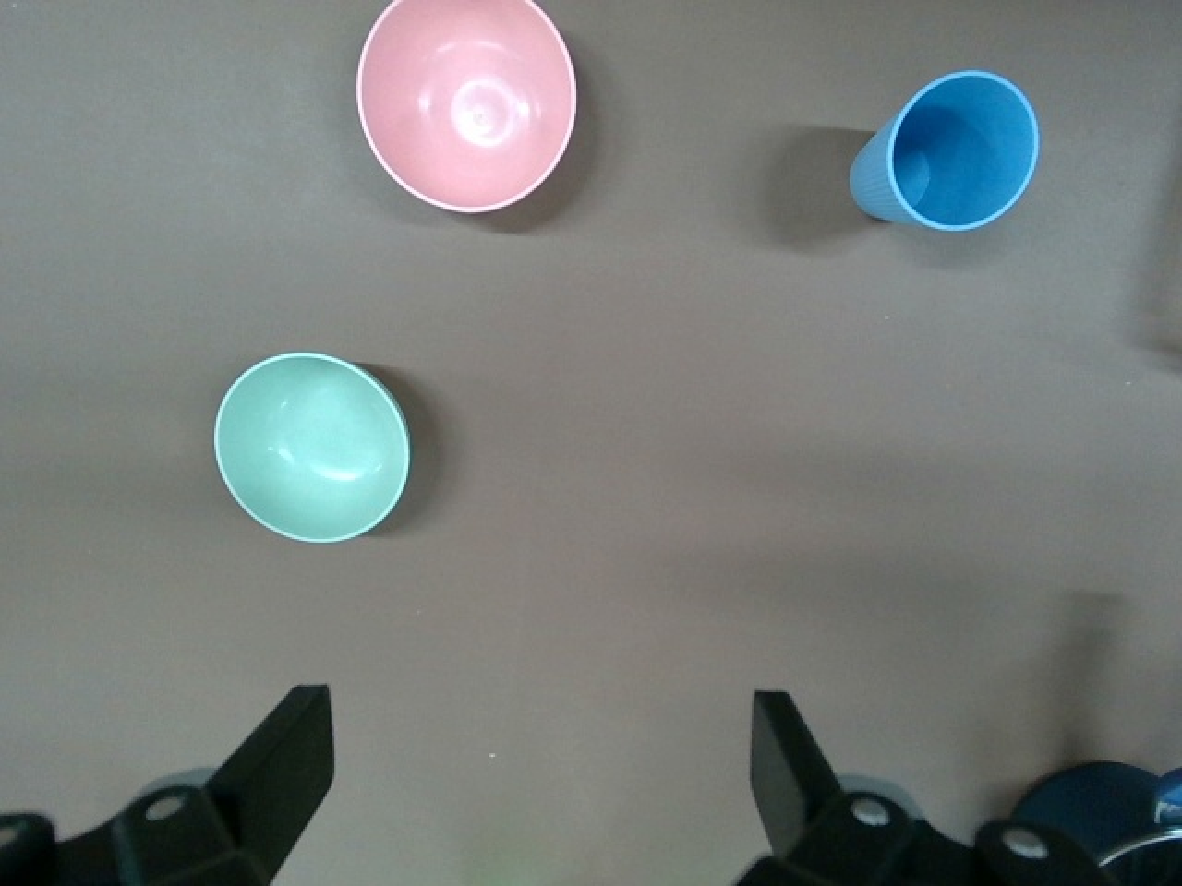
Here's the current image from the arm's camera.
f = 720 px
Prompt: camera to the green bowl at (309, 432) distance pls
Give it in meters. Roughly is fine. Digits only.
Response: 0.54

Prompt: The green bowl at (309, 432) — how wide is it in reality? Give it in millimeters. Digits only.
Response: 133

